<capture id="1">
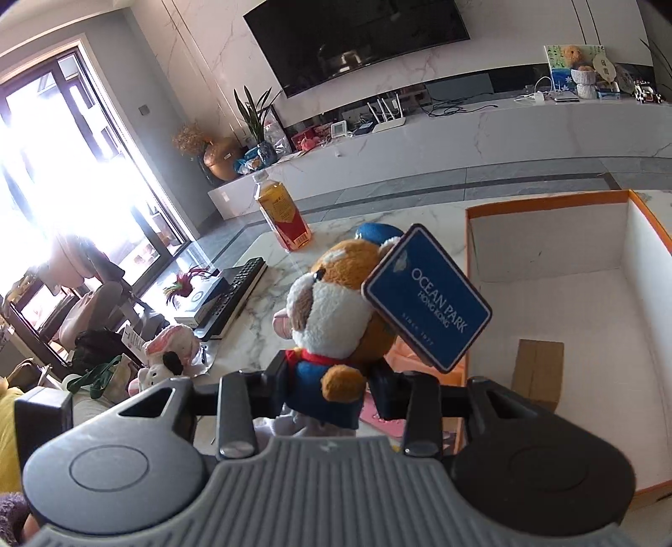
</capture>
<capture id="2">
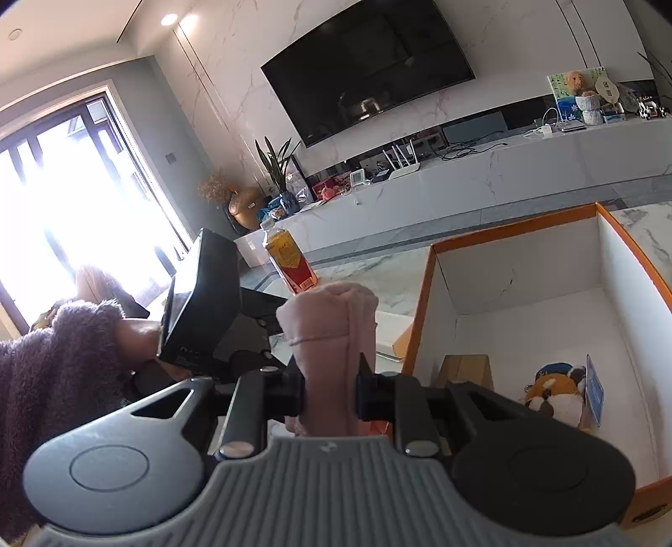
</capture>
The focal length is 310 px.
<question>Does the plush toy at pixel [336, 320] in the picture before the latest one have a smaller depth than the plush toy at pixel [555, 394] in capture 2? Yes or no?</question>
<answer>yes</answer>
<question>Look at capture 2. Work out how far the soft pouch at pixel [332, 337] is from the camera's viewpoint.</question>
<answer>4.3 inches</answer>
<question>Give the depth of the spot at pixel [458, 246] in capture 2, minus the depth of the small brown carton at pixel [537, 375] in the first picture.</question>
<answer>5.2 inches</answer>
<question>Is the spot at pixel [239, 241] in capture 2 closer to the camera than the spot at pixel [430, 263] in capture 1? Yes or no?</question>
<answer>no</answer>
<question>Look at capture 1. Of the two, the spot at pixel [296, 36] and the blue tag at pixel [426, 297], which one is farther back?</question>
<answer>the spot at pixel [296, 36]</answer>
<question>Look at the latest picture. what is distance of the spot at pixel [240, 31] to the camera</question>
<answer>65.4 inches</answer>
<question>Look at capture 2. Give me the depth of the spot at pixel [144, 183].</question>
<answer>94.3 inches</answer>
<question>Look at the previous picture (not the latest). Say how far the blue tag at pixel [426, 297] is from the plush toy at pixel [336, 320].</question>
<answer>1.2 inches</answer>
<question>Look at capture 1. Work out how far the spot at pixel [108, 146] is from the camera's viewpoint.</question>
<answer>80.1 inches</answer>
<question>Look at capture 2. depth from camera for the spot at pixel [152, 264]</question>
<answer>96.1 inches</answer>
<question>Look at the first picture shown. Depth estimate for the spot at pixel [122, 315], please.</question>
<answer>57.0 inches</answer>
